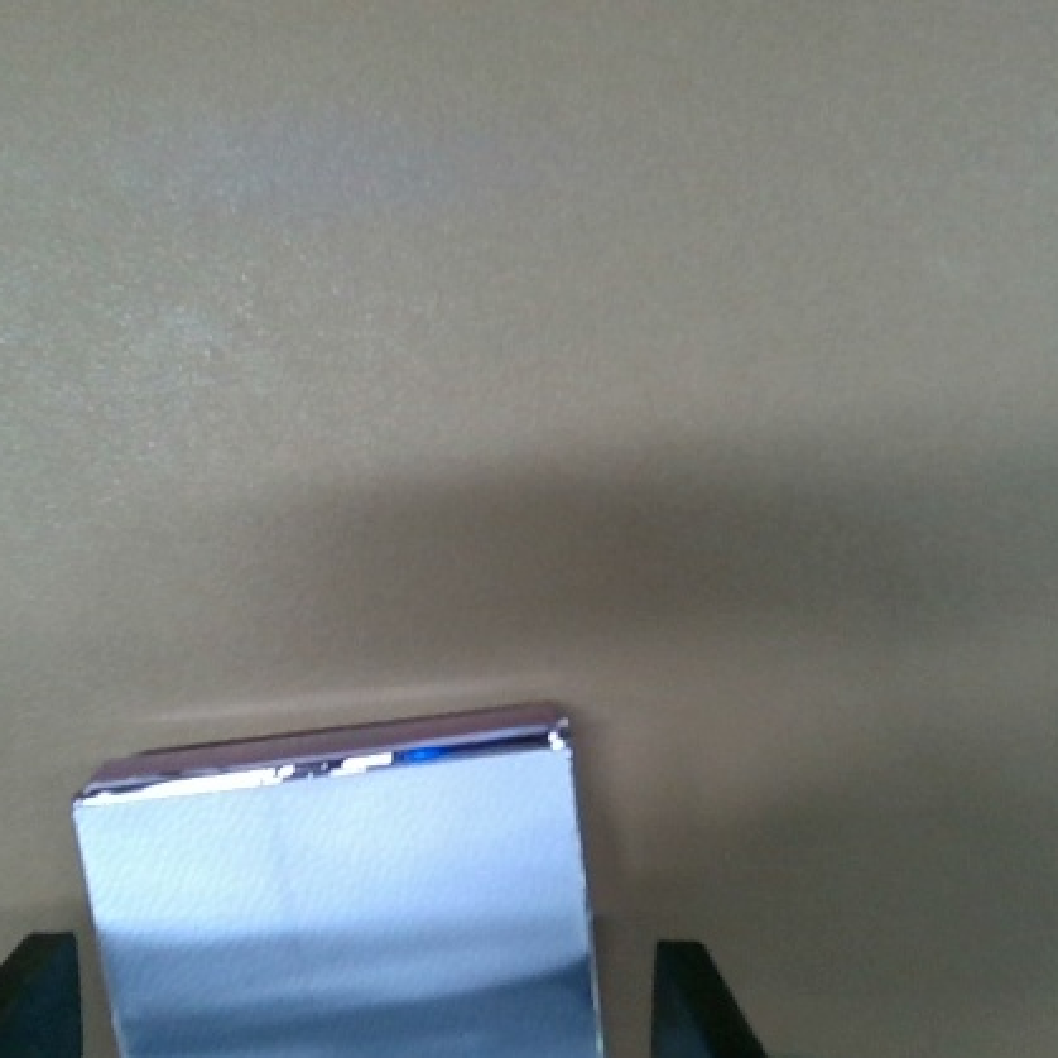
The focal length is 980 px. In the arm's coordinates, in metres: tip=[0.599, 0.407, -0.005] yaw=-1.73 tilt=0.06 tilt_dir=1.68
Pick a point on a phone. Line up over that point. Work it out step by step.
Phone: at (347, 973)
Where the gripper would land: (376, 965)
Gap right in the picture ≈ -0.003 m
Gap up in the picture ≈ 0.010 m
Picture right, in the arm's axes = (cos(yaw), sin(yaw)) = (cos(-1.73), sin(-1.73)) = (-0.159, -0.987)
Picture up, in the arm's axes = (-sin(yaw), cos(yaw)) = (0.987, -0.159)
Move = gap right × picture right + gap up × picture up = -0.003 × (-0.159, -0.987) + 0.010 × (0.987, -0.159) = (0.010, 0.001) m
Goal = tip + move = (0.599, 0.407) + (0.010, 0.001) = (0.609, 0.408) m
Distance to move = √(0.010² + 0.001²) = 0.010 m
Already lined up (within 0.02 m)? 0.010 < 0.02, so yes
